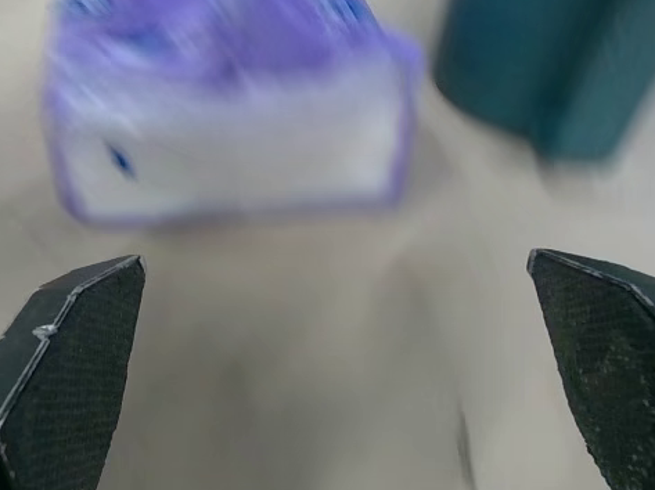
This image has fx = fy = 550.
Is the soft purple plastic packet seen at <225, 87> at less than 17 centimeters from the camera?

Yep

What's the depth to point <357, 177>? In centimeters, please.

Estimated at 15.1 centimeters.

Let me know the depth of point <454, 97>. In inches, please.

Around 7.5 inches.

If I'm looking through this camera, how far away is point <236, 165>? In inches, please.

It's roughly 5.5 inches from the lens.

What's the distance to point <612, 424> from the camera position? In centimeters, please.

The depth is 8.0 centimeters.

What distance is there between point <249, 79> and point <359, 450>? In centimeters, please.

About 8.8 centimeters, straight-line.

